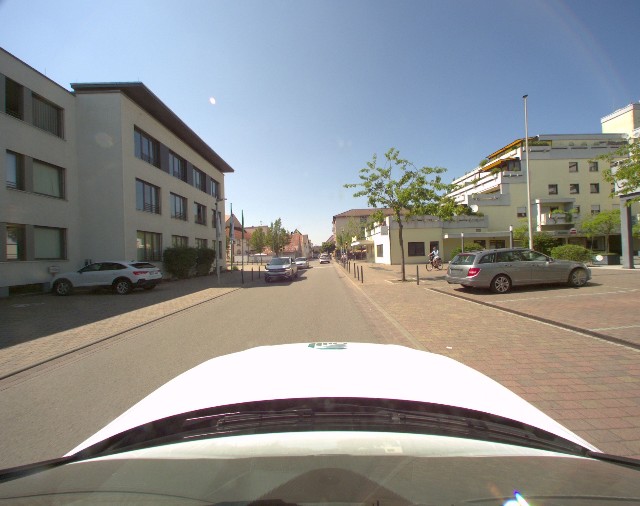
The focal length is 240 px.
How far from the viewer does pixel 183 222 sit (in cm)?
1962

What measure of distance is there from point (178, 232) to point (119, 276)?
855 centimetres

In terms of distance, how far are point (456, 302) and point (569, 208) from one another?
35018 millimetres

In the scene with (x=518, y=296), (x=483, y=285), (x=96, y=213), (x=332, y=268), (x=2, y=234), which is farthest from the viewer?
(x=332, y=268)

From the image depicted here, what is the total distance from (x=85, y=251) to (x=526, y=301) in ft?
67.9

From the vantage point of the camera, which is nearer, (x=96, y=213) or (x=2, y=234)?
(x=2, y=234)

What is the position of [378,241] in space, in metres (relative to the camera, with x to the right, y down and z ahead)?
(6.98, -1.25, 30.75)

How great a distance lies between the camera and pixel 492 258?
26.4 feet

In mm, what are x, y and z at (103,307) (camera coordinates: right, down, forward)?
(-7586, 1901, 8213)

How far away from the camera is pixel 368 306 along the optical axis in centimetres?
704

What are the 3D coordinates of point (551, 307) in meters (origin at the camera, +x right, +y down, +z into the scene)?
(5.46, 1.33, 5.74)

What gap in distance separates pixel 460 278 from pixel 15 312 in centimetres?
1465

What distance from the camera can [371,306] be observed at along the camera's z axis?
717 cm

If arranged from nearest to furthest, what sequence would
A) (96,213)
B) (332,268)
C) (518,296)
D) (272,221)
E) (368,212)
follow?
(518,296) < (96,213) < (332,268) < (272,221) < (368,212)

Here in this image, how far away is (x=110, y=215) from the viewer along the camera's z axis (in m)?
13.8

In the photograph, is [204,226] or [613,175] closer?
[613,175]

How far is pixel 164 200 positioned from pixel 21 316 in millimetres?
12028

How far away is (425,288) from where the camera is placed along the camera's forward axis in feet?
32.0

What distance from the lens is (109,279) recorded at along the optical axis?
1104cm

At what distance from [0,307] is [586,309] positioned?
59.2ft

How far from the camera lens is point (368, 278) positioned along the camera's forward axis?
1499cm

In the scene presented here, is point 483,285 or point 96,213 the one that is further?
point 96,213

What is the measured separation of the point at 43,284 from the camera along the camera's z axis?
12.0 metres
